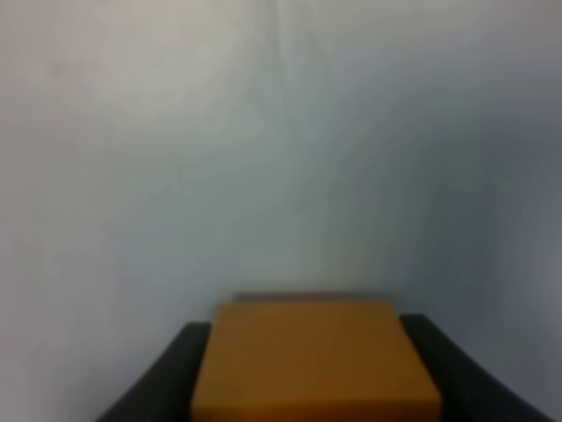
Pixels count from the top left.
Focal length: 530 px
Operator: Checking: how far is pixel (406,234) from pixel (291,277) in mm? Answer in JSON.
Robot: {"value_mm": 31}
Operator: From where this photo was taken, how far away is pixel (125,58) in mm? Answer in JSON.
Robot: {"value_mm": 119}
Operator: What depth does the camera see pixel (423,304) at in mm? Answer in JSON.
Robot: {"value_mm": 136}
Operator: I'd like to know the distance between pixel (423,304) and pixel (125,58). Report lengths in mm. Answer in JSON.
Robot: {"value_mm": 94}
Operator: What's the distance from my viewpoint to pixel (247,134) in mm? Answer in JSON.
Robot: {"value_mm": 124}
Operator: How much distance separates the camera from pixel (25,58) in mm? Answer in JSON.
Robot: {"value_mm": 118}
Operator: Calculate the distance from pixel (486,326) to pixel (25,58). Report lengths in mm. Answer in JSON.
Robot: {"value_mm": 128}
Operator: Work out how far pixel (291,277) is from the camera's viewpoint. Report lengths in mm. Answer in JSON.
Robot: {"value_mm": 133}
